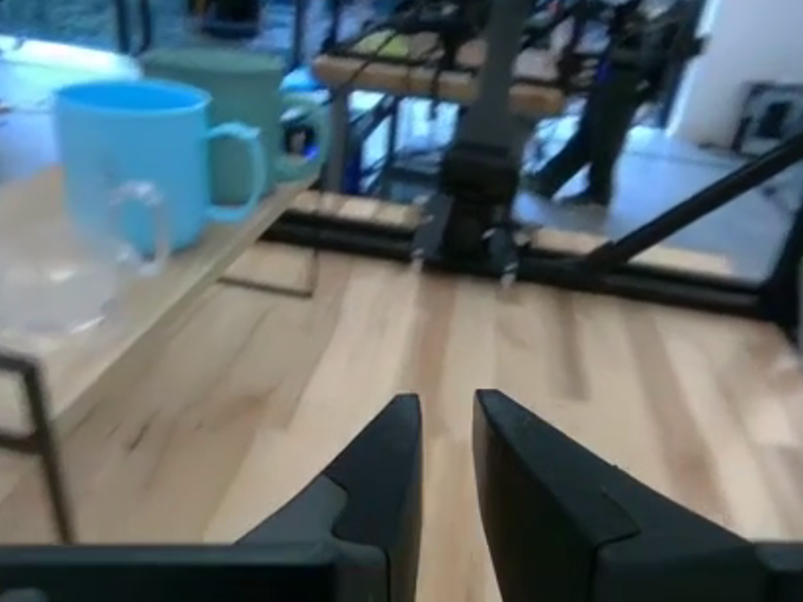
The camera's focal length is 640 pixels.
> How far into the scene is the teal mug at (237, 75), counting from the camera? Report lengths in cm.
42.3 centimeters or so.
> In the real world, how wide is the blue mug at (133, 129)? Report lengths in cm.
Probably around 10.7 centimeters.
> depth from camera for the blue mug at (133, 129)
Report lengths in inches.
13.1 inches from the camera.
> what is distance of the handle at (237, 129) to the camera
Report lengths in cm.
Its depth is about 36.7 centimeters.
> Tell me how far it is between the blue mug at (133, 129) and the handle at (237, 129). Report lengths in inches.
Looks like 2.3 inches.
